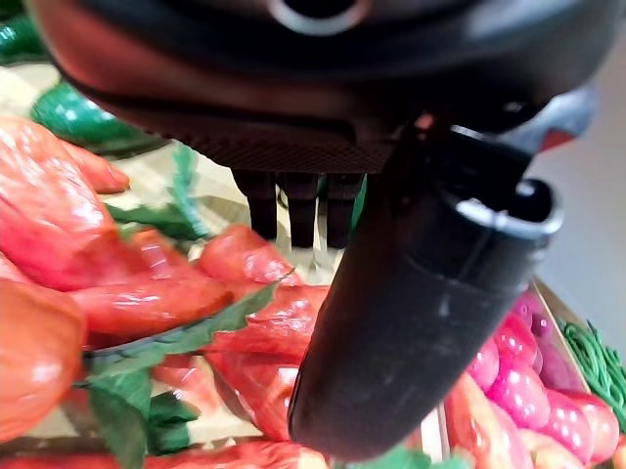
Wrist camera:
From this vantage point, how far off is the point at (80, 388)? Its depth is about 11.0 centimetres.
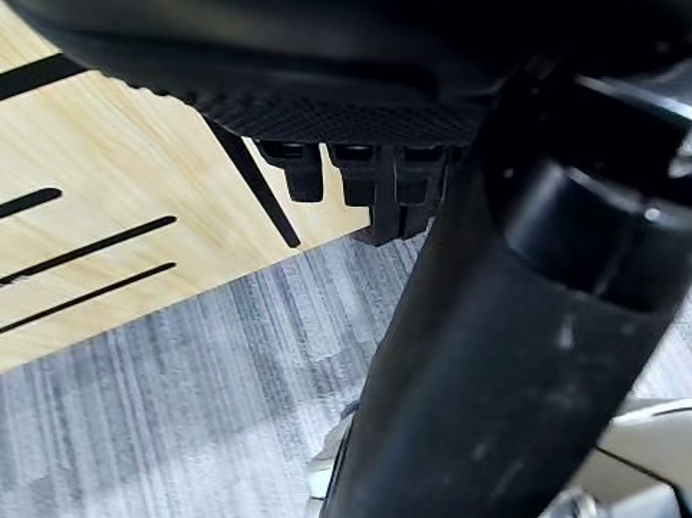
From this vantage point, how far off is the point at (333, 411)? Its depth is about 67.1 centimetres.
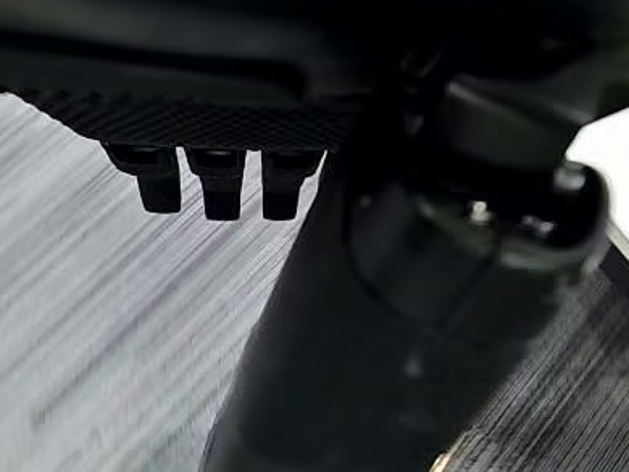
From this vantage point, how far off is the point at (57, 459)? Its depth is about 51.0 centimetres.
